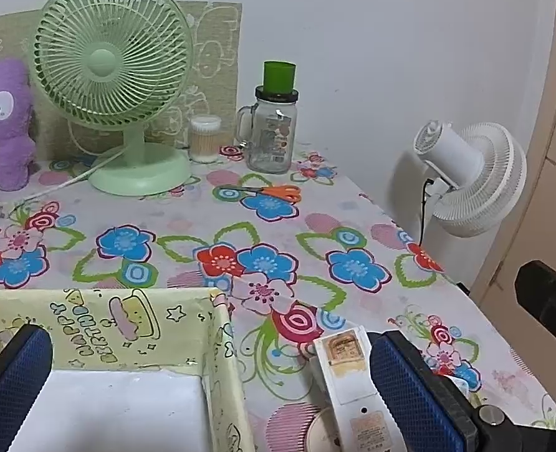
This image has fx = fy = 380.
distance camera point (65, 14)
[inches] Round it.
14
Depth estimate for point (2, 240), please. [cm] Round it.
41
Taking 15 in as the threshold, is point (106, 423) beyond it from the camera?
no
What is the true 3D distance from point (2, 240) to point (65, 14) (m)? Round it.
0.31
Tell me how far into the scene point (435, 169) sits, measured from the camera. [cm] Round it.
82
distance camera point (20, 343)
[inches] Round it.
3
